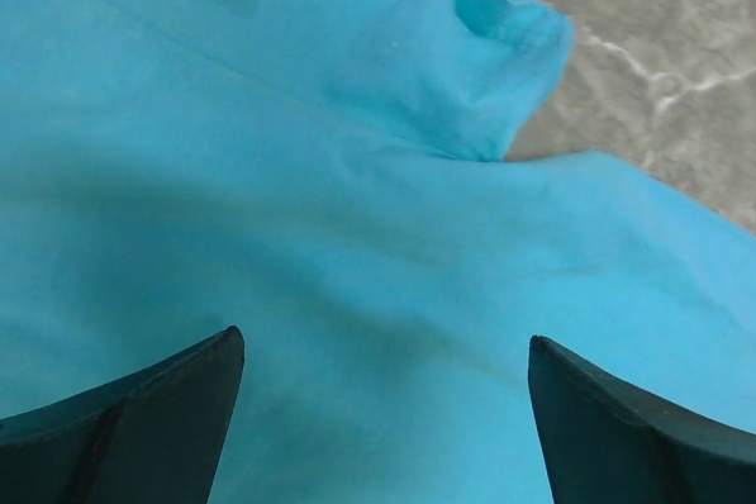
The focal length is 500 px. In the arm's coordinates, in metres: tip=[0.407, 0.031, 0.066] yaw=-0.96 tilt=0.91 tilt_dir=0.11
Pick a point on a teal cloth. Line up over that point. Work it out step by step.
Teal cloth: pixel (262, 155)
Where the gripper would land: (318, 316)
Error right in the picture ≈ -0.021 m
Error up in the picture ≈ 0.060 m
Picture right, in the arm's axes = (cos(yaw), sin(yaw)) = (cos(-0.96), sin(-0.96)) = (0.574, -0.819)
Picture up, in the arm's axes = (-sin(yaw), cos(yaw)) = (0.819, 0.574)
Move = error right * picture right + error up * picture up = -0.021 * (0.574, -0.819) + 0.060 * (0.819, 0.574) = (0.037, 0.052) m
Target = tip + move = (0.407, 0.031) + (0.037, 0.052) = (0.444, 0.083) m
Length of the move = sqrt(0.037^2 + 0.052^2) = 0.064 m
Lined up already (within 0.02 m)? 0.064 >= 0.02, so no
